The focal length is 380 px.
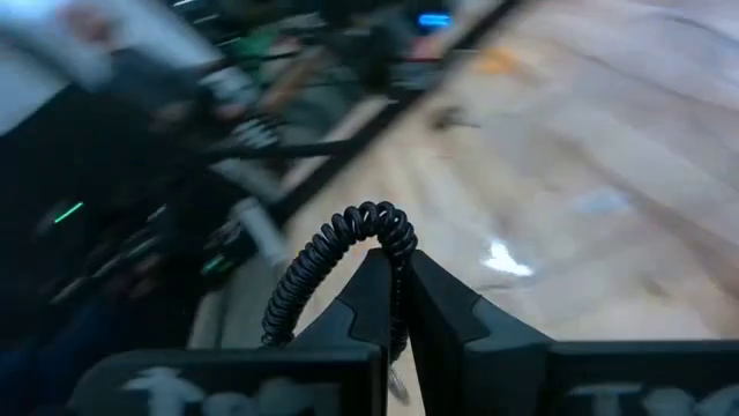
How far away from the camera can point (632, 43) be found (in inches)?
17.25

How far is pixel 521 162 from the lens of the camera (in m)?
0.459

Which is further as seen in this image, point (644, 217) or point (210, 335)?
point (210, 335)

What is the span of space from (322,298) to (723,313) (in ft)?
1.495

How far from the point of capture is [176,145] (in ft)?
2.245

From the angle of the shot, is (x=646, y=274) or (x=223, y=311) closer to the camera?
(x=646, y=274)

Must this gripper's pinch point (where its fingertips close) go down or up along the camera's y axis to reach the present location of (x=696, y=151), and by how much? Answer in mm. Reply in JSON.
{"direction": "up", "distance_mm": 65}

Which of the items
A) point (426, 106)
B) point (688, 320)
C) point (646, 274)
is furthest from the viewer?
point (426, 106)

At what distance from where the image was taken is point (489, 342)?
2.30 inches

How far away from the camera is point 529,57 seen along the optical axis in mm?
555

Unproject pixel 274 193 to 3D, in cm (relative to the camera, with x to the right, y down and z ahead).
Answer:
(-20.7, -2.6, 83.2)

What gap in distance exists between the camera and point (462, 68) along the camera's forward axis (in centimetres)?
66.5

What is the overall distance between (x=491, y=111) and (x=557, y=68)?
100mm

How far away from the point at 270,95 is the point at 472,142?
1411 mm

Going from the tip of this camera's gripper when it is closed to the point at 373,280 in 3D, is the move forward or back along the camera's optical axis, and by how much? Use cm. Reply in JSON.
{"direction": "back", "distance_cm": 2.5}

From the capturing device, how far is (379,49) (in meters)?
0.659

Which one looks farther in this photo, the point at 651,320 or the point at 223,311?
the point at 223,311

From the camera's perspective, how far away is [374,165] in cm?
69.7

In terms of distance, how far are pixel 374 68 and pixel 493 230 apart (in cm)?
39.3

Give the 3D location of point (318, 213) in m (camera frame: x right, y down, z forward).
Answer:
(-0.099, 0.016, 0.750)

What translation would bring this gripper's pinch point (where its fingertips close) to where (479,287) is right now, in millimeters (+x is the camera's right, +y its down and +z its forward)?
(110, 69, 292)

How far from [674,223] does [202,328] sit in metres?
3.069

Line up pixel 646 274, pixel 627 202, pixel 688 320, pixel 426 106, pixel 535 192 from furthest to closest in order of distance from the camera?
pixel 426 106 > pixel 535 192 > pixel 627 202 > pixel 646 274 > pixel 688 320

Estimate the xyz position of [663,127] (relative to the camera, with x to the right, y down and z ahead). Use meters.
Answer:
(0.286, -0.075, 0.357)

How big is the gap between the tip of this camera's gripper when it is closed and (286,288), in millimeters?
35

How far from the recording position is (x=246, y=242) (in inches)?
35.30

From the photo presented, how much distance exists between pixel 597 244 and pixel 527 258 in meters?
0.066
